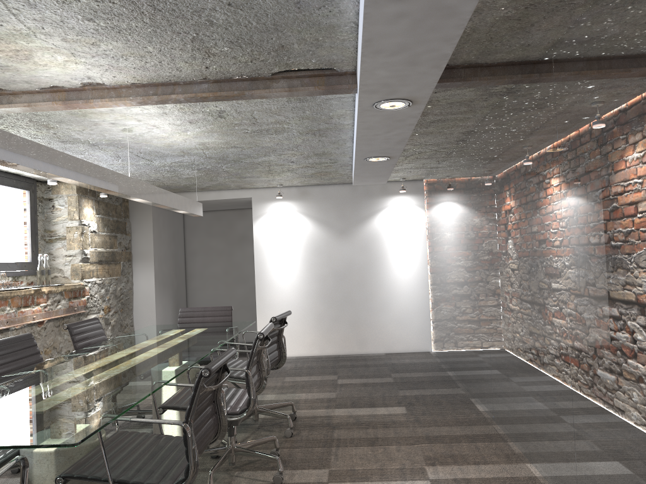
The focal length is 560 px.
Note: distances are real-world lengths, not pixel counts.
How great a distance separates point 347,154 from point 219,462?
2.95 metres

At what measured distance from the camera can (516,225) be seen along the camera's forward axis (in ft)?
10.6

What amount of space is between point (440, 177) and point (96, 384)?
4.21 metres

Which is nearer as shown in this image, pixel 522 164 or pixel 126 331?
pixel 522 164

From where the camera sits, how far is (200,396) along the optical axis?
87.0 inches

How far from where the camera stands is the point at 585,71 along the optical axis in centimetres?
224

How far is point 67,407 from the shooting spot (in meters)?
2.07

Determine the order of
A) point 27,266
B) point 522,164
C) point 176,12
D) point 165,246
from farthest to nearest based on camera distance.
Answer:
1. point 165,246
2. point 27,266
3. point 522,164
4. point 176,12

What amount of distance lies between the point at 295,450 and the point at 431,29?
8.78 ft

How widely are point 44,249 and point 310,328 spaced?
3160 mm

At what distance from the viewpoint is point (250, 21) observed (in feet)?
7.11

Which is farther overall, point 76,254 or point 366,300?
point 366,300

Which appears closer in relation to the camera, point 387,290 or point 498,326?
point 498,326

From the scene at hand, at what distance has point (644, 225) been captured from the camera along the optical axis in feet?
6.07

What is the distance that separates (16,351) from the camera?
328cm

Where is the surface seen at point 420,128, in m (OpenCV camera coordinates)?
(0.73, -0.84, 4.17)

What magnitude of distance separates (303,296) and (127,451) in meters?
4.78

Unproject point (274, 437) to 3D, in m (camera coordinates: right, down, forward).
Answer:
(-0.30, 1.19, 3.42)

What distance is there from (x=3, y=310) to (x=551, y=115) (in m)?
4.20

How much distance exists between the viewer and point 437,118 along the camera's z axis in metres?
3.87

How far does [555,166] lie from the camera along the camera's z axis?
2.61 metres

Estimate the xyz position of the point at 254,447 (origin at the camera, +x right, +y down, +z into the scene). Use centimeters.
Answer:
(-45, 135, 366)

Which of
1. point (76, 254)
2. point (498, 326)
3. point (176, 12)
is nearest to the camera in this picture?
point (176, 12)
